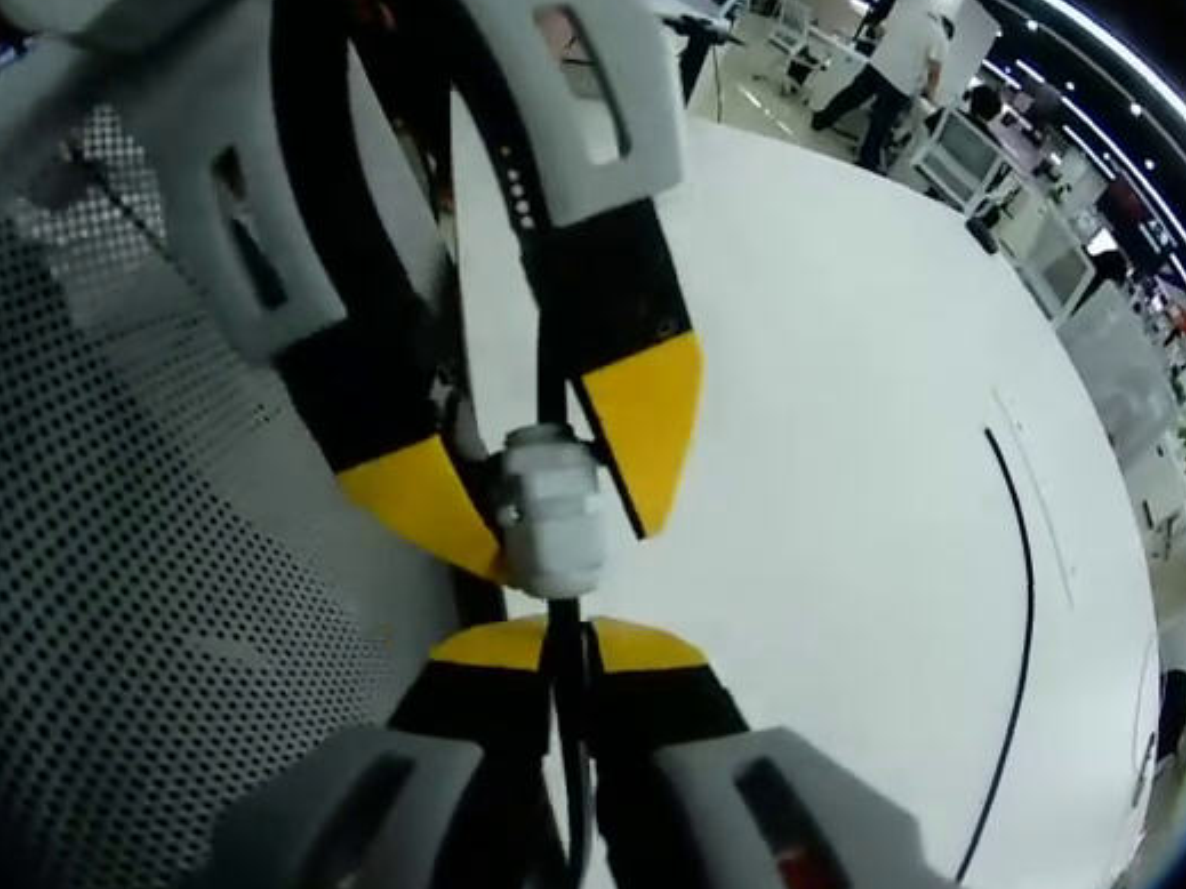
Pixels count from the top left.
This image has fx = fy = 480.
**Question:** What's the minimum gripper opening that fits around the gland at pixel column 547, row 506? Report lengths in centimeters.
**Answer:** 1.7 centimeters

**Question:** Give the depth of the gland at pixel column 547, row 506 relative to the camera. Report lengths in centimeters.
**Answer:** 7.5 centimeters

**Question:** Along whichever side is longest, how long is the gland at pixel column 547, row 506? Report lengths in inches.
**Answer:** 1.2 inches

